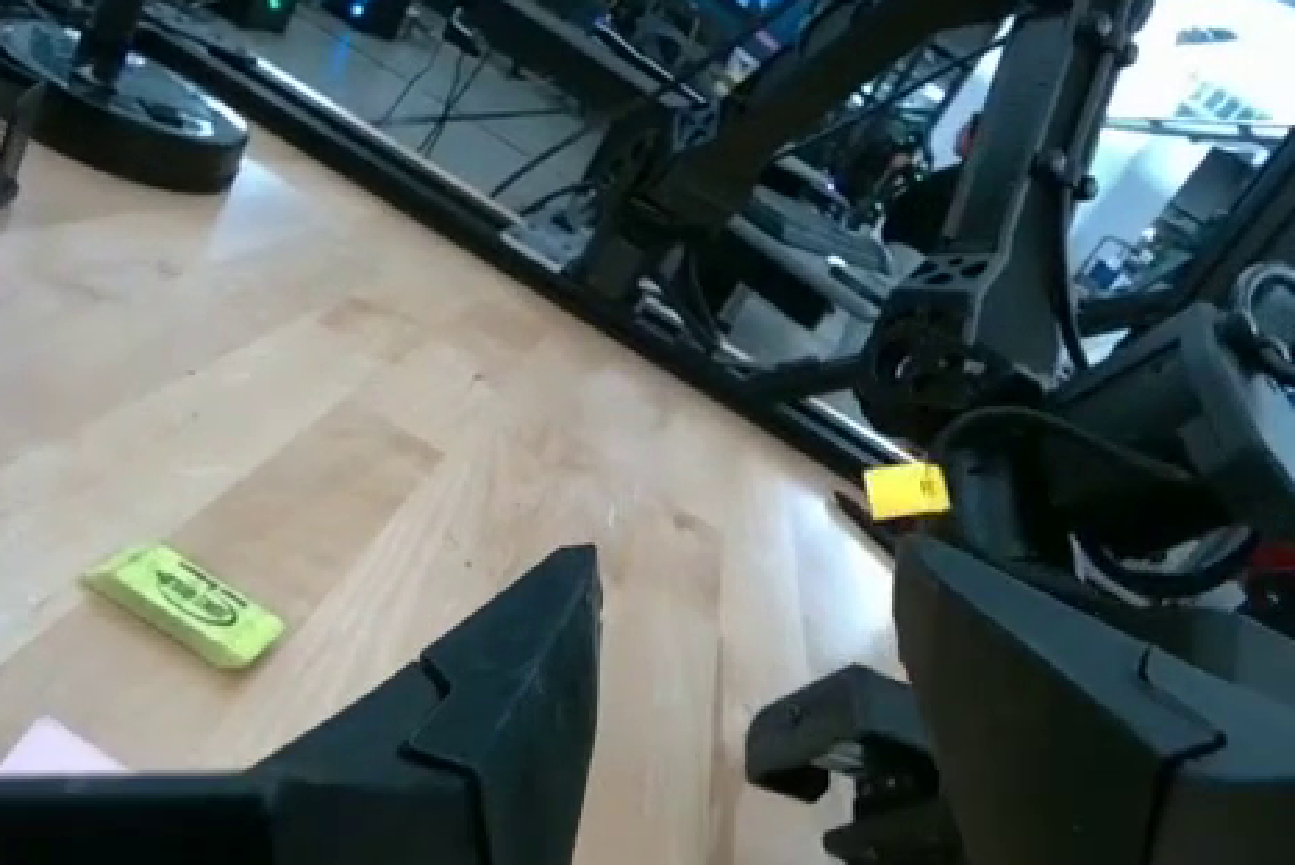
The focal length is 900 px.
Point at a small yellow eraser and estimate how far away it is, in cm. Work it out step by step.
Pixel: (154, 582)
Opposite edges: (115, 559), (262, 649)
Apparent size = √((262 − 115)² + (649 − 559)²) = 172 px
Actual size ≈ 4.6 cm
Depth = focal length × actual size ÷ apparent size = 900 × 4.6 ÷ 172 = 24.1 cm
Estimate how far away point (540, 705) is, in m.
0.075
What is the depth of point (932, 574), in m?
0.092
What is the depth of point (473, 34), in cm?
130.2
